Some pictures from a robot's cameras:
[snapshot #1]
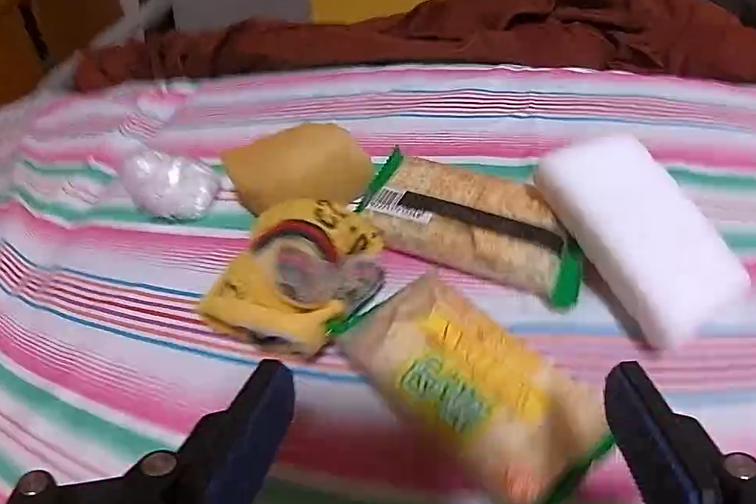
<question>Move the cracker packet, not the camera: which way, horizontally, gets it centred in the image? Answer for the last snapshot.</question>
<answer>Left</answer>
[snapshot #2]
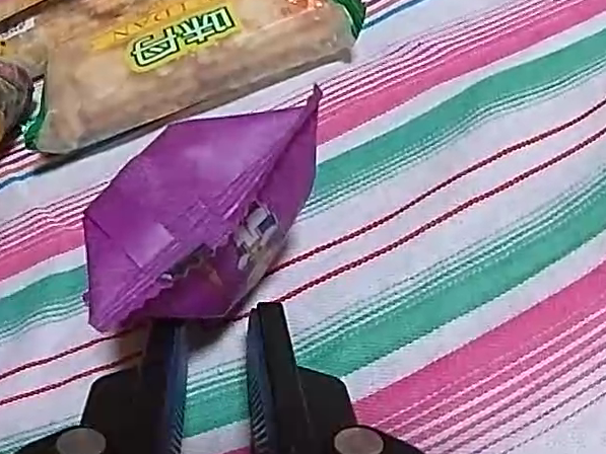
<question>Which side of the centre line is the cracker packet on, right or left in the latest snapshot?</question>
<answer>Left</answer>
